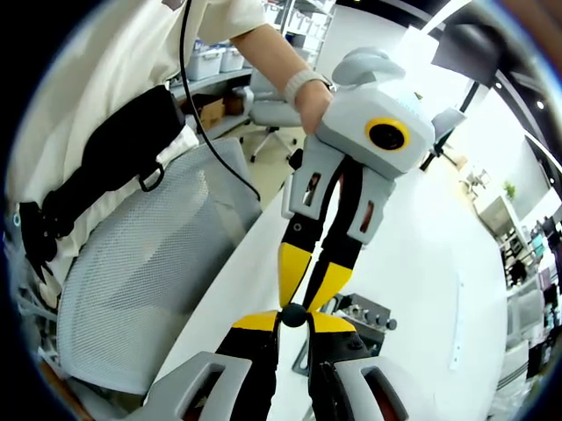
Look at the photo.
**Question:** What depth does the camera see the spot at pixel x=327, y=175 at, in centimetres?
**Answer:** 12.9 centimetres.

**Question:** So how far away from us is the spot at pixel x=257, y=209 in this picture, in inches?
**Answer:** Roughly 14.1 inches.

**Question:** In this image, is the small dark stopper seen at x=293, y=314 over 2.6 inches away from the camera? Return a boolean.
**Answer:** true

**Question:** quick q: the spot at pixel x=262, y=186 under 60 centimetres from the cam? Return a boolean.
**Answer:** false

